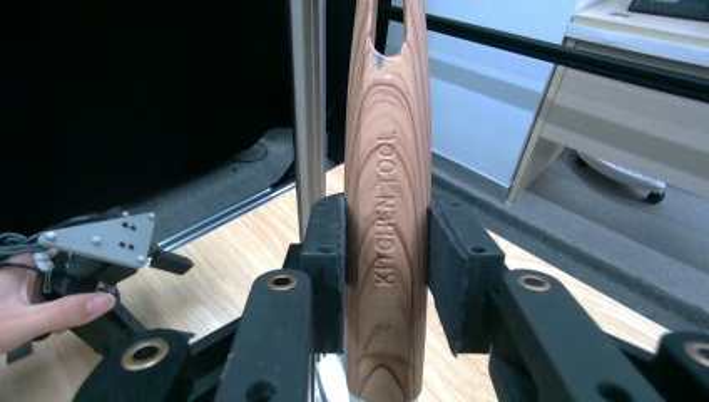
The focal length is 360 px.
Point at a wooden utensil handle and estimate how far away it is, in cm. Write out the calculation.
Location: (387, 146)
Opposite edges: (346, 200), (428, 200)
Apparent size = 428 - 346 = 82 px
Actual size ≈ 2.2 cm
Depth = focal length × actual size / apparent size = 360 × 2.2 / 82 = 9.7 cm
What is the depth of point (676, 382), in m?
0.055
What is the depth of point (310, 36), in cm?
16.6
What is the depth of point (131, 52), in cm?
111.0
